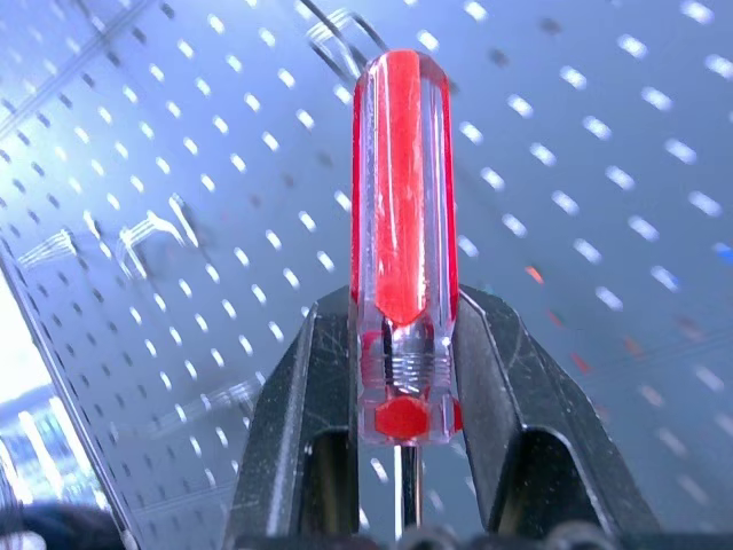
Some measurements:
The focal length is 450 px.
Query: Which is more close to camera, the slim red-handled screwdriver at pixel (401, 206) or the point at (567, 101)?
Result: It looks like the slim red-handled screwdriver at pixel (401, 206) is nearer.
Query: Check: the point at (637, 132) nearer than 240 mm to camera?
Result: Yes.
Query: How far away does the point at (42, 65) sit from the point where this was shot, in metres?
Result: Somewhere near 0.292 m.
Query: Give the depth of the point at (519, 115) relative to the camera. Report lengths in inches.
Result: That's 7.7 in.
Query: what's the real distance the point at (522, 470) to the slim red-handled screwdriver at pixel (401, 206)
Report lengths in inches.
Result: It's about 2.2 in.
